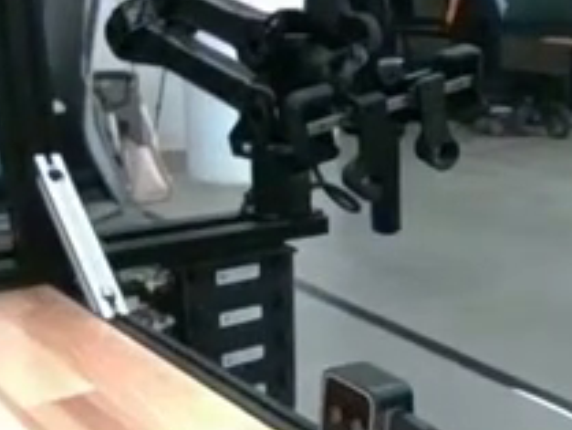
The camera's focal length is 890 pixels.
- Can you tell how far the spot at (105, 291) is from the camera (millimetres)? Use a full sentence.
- From the lens, the spot at (105, 291) is about 752 mm away.
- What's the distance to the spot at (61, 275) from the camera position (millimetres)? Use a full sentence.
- The distance between the lens and the spot at (61, 275) is 807 mm.
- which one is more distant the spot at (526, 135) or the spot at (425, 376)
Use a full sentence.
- Checking the spot at (526, 135) against the spot at (425, 376), the farther from the camera turns out to be the spot at (526, 135).
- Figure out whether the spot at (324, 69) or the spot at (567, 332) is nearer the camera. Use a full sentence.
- In the comparison between the spot at (567, 332) and the spot at (324, 69), the closer to the camera is the spot at (324, 69).
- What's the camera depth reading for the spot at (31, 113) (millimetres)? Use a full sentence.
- The distance between the lens and the spot at (31, 113) is 793 mm.
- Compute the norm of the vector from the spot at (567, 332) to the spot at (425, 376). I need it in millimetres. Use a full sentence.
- As the crow flies, the spot at (567, 332) to the spot at (425, 376) is 572 mm.
